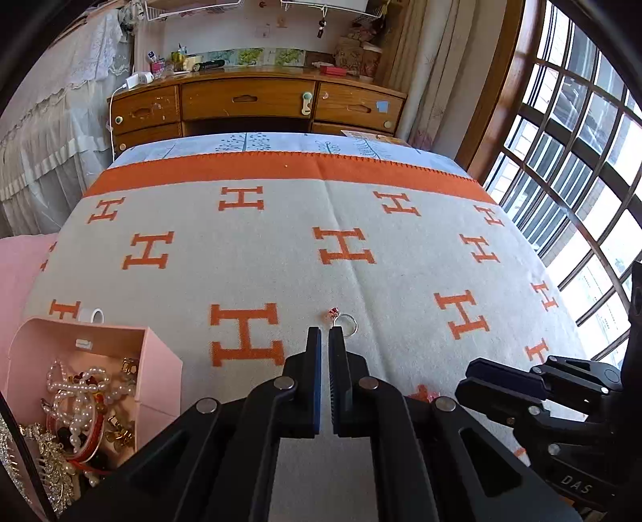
[request] If you measured from the camera, would point column 254, row 402 or point column 312, row 270 be closer?
[A] point column 312, row 270
[B] point column 254, row 402
[reply] [B] point column 254, row 402
[request] If you measured from the camera, would point column 299, row 62 or point column 405, row 222 be closer?
[A] point column 405, row 222
[B] point column 299, row 62
[reply] [A] point column 405, row 222
[request] If you measured from the camera, would point column 349, row 173 or point column 326, row 147 be closer?
[A] point column 326, row 147
[B] point column 349, row 173
[reply] [B] point column 349, row 173
